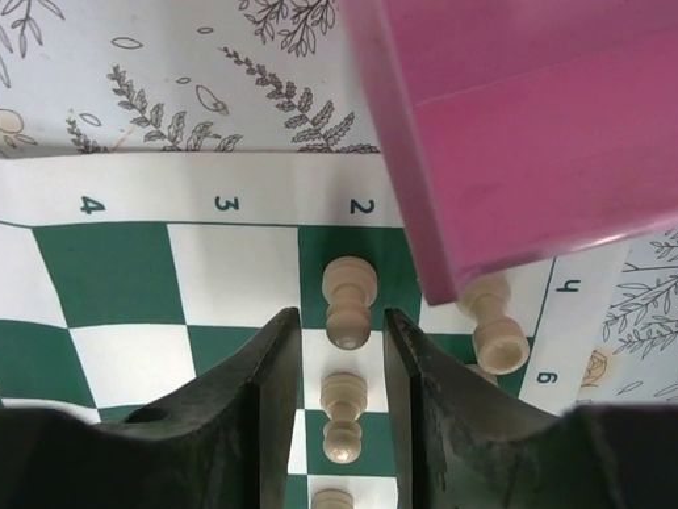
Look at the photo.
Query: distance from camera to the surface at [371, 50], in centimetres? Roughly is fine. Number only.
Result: 5
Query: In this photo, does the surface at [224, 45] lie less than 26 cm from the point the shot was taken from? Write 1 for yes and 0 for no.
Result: 1
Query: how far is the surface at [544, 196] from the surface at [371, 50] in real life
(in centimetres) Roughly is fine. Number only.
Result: 4
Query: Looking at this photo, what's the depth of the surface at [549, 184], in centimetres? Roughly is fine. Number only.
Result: 8
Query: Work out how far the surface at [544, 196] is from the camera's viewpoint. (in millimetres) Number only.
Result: 73
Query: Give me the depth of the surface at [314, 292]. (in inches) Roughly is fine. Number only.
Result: 6
